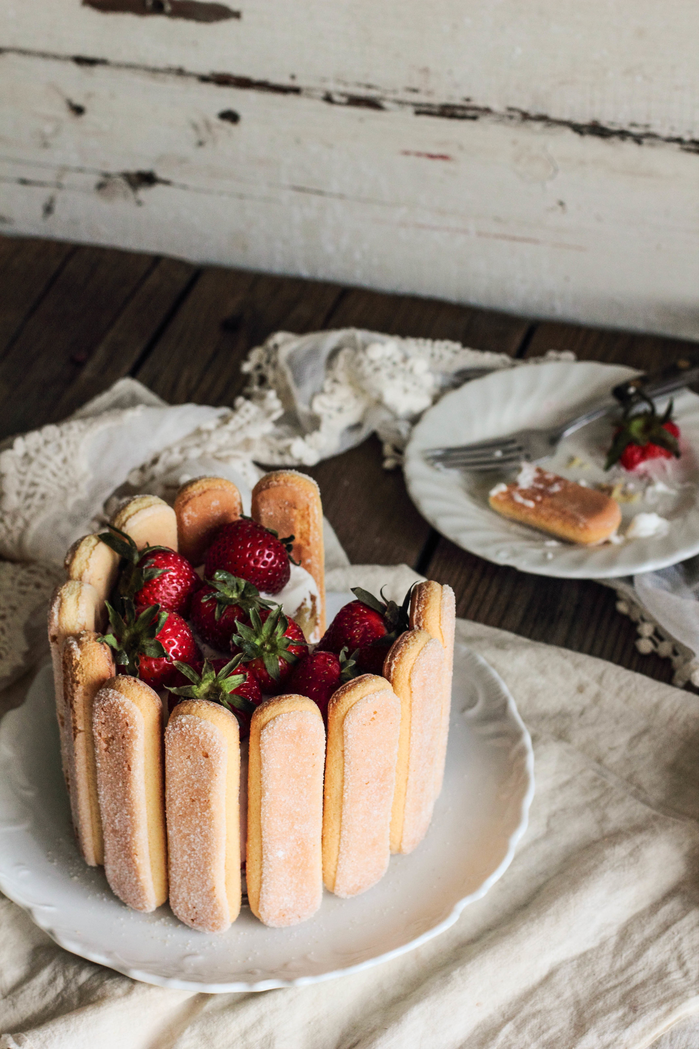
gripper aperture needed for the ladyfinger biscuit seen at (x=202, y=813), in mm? 28 mm
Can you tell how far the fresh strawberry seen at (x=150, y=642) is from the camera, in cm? 66.0 cm
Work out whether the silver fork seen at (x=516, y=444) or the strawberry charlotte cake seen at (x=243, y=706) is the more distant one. the silver fork
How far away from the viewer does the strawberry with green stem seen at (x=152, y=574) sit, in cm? 69.5 cm
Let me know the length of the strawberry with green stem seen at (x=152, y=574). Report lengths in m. 0.048 m
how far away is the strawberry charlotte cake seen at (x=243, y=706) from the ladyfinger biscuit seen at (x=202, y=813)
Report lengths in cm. 4.5 cm
